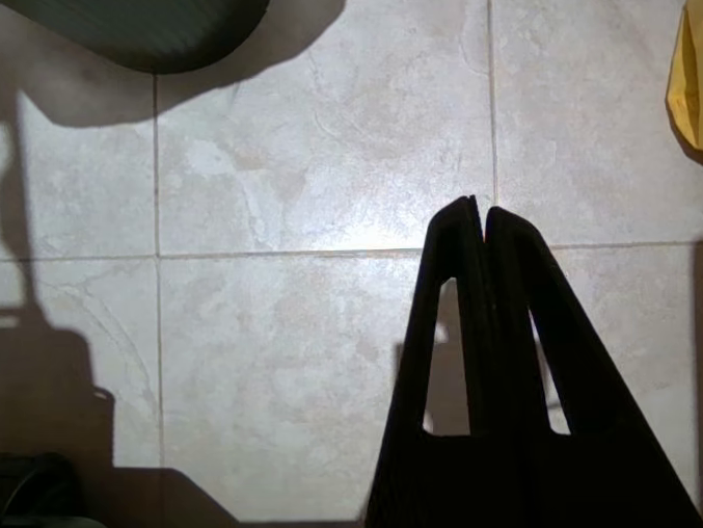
The camera is separated from the surface at (139, 63) by 592 millimeters.
Measured in 3D, the distance from the surface at (621, 64) to the surface at (346, 189) is 270 millimeters.
The estimated depth of the surface at (682, 94) from the camera is 551 millimeters.
The estimated depth of the surface at (621, 64) from the camera is 573 millimeters.
Measured in 3D, the distance from the surface at (139, 63) to the surface at (280, 367) is 286 millimeters.
From the viewpoint of this photo, the surface at (218, 328) is 617 millimeters away.
